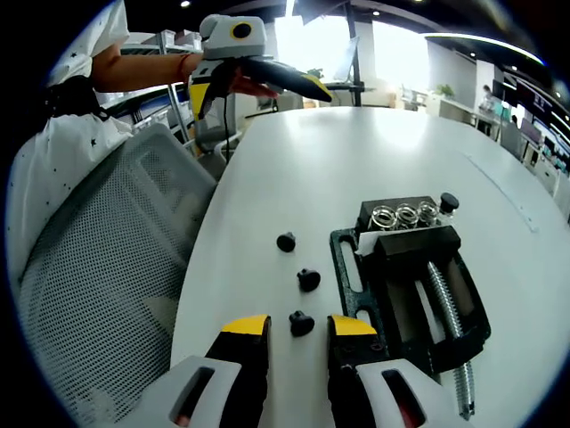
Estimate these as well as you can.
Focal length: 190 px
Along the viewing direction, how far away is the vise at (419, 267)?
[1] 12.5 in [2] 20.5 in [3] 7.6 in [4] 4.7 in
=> 4
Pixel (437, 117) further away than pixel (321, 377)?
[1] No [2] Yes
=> 2
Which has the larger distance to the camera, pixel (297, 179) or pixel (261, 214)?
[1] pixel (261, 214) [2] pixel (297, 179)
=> 2
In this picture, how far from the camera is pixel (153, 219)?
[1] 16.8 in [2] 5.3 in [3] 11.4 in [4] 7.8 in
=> 4
